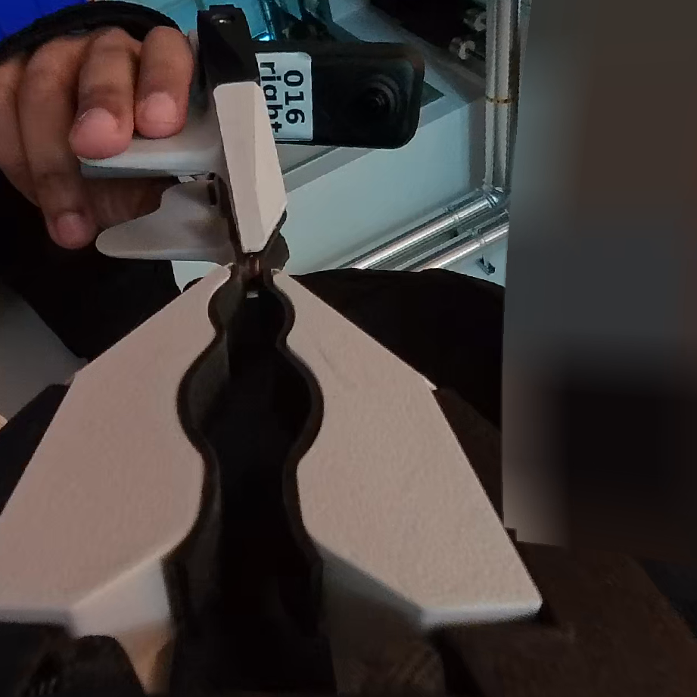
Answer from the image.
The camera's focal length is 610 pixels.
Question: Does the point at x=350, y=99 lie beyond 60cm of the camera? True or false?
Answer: false

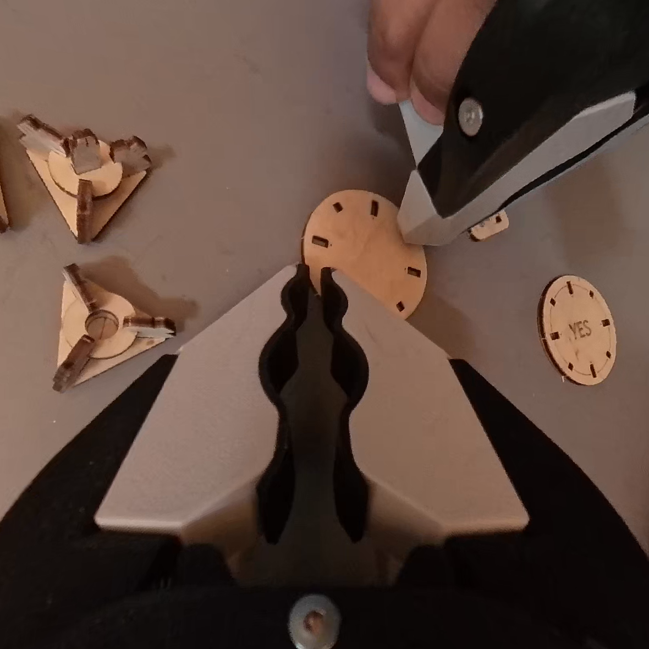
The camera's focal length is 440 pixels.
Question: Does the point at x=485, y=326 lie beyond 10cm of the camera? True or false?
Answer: true

